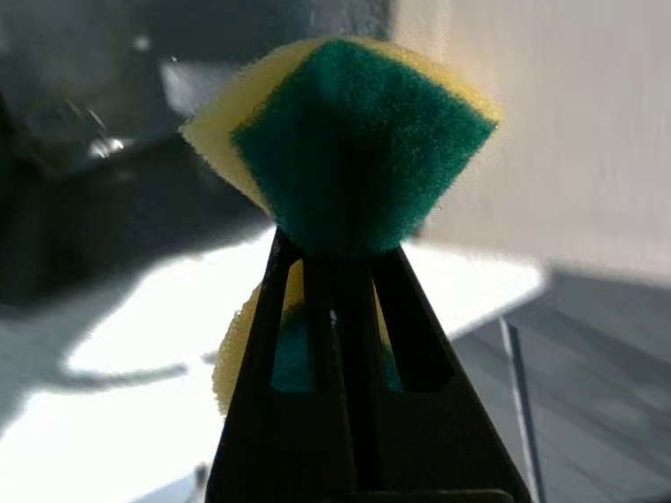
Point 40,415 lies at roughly 239mm from the camera.
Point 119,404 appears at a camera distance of 253mm.
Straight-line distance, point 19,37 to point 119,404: 267mm.
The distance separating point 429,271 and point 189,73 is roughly 239mm.
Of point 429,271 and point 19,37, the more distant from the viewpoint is point 19,37.
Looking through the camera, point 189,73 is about 422mm away.
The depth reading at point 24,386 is 233mm.
